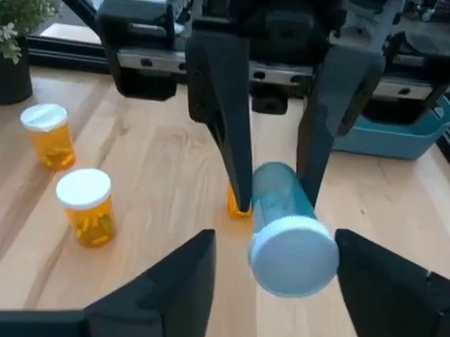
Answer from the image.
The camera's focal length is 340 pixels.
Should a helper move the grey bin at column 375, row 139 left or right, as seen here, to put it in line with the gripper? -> left
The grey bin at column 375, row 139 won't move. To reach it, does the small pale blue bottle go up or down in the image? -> up
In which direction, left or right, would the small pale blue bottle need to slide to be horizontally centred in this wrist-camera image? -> left
